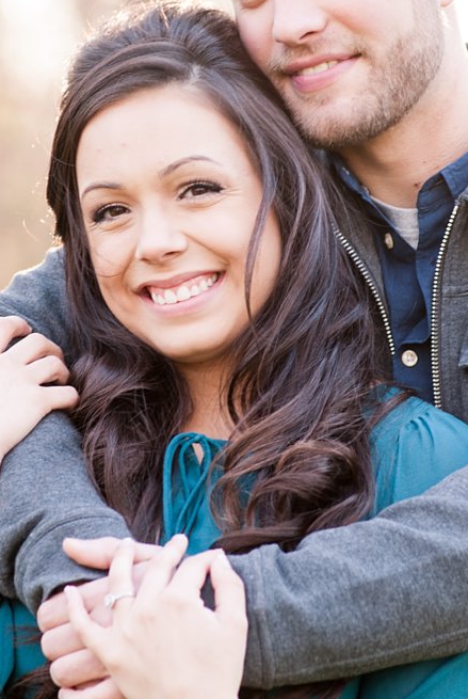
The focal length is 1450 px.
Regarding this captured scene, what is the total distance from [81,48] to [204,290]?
0.56 meters

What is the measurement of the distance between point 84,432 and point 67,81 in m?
0.67

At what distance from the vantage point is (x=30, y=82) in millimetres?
21642

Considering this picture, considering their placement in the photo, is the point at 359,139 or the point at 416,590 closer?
the point at 416,590

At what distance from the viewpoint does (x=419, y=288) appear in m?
2.94

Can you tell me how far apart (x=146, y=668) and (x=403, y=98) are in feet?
4.46

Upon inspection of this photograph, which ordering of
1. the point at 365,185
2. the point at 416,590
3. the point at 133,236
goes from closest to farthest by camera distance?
the point at 416,590 < the point at 133,236 < the point at 365,185

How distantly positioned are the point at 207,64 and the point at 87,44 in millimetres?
241

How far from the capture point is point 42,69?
21663 millimetres

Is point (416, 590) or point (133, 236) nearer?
point (416, 590)

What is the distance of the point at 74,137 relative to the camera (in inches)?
106

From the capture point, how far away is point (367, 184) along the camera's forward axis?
3109 millimetres

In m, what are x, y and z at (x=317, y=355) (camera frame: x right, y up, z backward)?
(0.15, -0.01, -2.62)

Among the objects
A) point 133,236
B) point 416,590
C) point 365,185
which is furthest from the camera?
point 365,185

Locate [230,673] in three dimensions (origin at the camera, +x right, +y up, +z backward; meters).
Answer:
(-0.01, -0.47, -2.15)

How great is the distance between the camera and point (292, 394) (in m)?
2.57

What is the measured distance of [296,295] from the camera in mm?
2651

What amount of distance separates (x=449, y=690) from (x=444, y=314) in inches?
31.9

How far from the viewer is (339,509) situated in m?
2.40

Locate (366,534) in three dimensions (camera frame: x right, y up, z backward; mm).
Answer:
(201, -279, -2236)

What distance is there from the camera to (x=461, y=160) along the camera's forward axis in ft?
9.63

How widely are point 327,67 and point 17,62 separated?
1921 cm

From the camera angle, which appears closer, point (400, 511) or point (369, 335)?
point (400, 511)
